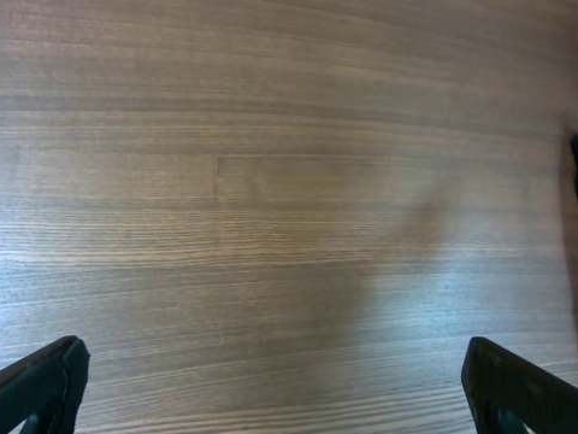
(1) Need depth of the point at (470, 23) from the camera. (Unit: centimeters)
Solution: Around 51.8 centimeters.
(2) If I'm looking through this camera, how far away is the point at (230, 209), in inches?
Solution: I'd estimate 14.0 inches.
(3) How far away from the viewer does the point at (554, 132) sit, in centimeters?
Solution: Close to 52.2 centimeters.
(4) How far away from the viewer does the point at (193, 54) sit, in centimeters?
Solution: Roughly 38.1 centimeters from the viewpoint.
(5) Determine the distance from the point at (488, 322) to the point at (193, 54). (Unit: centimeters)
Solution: Best guess: 40.9 centimeters.
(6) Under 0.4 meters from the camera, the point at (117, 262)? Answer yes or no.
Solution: Yes
